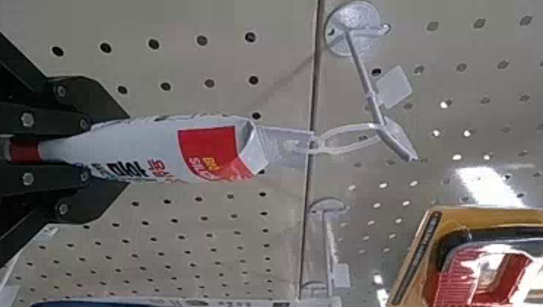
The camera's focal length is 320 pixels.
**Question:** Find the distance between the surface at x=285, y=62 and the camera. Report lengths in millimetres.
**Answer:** 202

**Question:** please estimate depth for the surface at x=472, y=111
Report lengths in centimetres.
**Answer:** 24.1

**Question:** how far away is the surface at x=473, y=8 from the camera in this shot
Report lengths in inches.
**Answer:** 7.4

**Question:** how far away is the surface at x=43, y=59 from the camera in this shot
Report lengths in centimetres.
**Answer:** 18.8

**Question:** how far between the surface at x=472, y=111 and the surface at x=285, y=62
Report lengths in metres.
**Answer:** 0.150

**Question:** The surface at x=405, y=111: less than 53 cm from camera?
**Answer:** Yes.

